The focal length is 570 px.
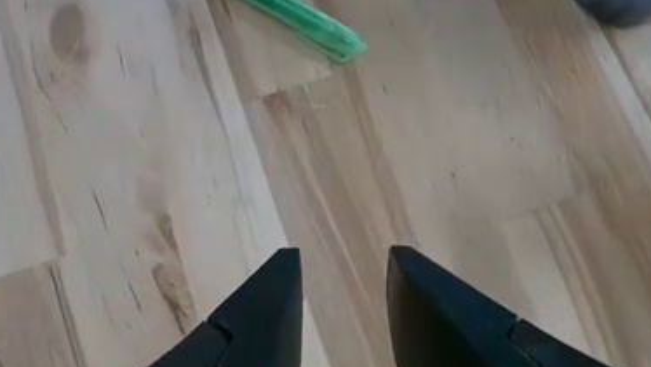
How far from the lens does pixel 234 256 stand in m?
0.233

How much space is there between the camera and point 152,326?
223 millimetres

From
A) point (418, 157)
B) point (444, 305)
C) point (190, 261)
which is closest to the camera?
point (444, 305)

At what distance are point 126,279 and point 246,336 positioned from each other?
17.5 centimetres

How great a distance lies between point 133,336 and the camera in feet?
0.726

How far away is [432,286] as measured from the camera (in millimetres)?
87

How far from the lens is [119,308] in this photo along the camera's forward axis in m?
0.224

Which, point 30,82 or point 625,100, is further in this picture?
point 625,100

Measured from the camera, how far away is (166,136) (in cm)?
24.4

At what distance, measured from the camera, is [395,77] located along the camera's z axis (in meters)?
0.261

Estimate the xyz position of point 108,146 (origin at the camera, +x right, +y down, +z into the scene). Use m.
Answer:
(-0.095, -0.016, 0.241)

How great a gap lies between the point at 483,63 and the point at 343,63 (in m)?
0.065

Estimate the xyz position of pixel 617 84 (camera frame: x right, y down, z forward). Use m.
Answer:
(0.136, -0.047, 0.269)

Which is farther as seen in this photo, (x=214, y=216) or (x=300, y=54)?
(x=300, y=54)

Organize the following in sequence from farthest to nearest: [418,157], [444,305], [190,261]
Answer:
[418,157], [190,261], [444,305]

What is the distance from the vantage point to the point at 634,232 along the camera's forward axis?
250mm

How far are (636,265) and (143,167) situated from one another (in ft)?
0.705

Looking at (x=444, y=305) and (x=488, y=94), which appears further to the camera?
(x=488, y=94)

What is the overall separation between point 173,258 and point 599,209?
0.606ft

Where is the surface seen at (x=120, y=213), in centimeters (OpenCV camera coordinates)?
(-8.6, 1.2, 23.4)

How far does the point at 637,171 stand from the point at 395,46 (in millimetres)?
122

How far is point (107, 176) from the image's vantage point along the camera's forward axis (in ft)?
0.779
